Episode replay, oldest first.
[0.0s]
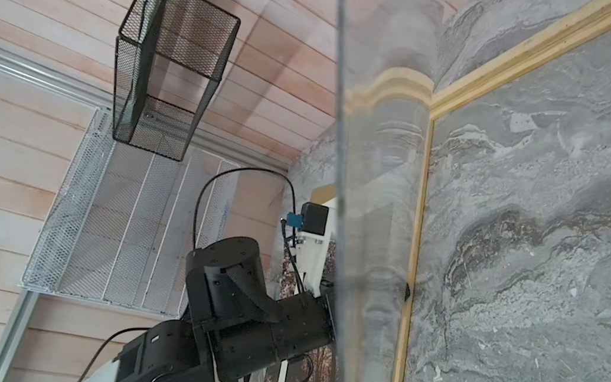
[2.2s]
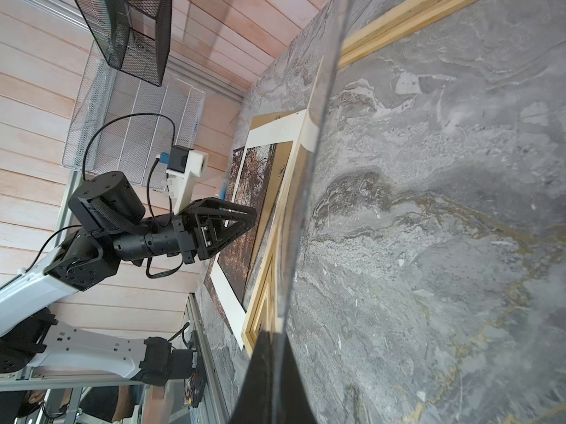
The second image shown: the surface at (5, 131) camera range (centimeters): 61.6
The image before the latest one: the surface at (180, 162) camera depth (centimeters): 85.6
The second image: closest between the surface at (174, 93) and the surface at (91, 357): surface at (91, 357)
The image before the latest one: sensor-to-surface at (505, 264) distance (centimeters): 33.8
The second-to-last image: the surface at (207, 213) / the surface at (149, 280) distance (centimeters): 16.3
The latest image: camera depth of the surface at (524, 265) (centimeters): 14.2
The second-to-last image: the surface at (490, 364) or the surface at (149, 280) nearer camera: surface at (490, 364)
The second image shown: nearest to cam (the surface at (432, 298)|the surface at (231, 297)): surface at (432, 298)
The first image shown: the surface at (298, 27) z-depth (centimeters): 64.8
